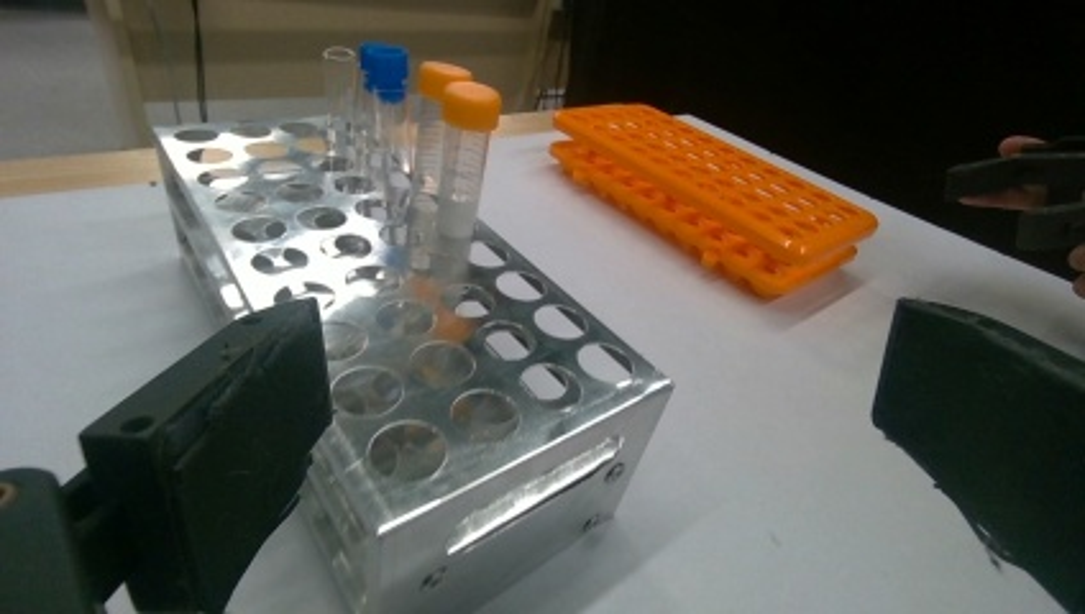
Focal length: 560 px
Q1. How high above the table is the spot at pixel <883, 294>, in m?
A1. 0.000

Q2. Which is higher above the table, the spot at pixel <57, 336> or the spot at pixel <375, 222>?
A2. spot at pixel <375, 222>

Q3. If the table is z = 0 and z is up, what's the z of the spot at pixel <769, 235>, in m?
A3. 0.046

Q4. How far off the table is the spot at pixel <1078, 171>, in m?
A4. 0.112

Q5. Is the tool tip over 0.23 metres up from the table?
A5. no

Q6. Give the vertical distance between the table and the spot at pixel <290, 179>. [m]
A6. 0.075

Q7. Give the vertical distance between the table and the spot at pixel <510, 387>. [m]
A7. 0.074

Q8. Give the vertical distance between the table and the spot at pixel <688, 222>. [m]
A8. 0.018

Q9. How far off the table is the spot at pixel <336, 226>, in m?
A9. 0.074

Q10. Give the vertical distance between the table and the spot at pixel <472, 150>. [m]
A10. 0.111

